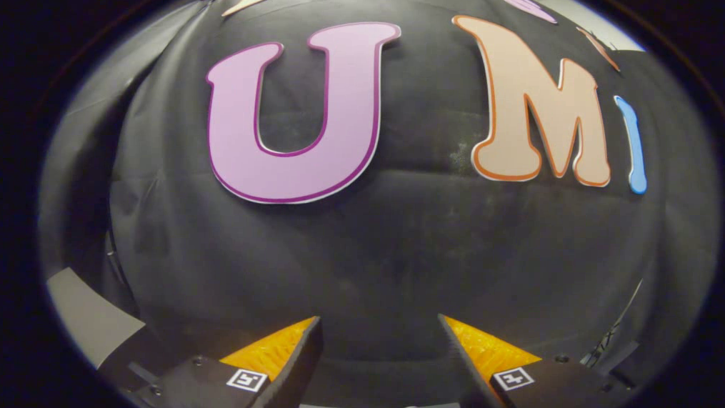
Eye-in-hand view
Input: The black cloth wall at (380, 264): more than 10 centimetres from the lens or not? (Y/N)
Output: Y
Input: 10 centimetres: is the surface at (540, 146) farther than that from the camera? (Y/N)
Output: Y
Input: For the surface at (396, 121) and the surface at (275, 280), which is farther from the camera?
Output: The surface at (275, 280)
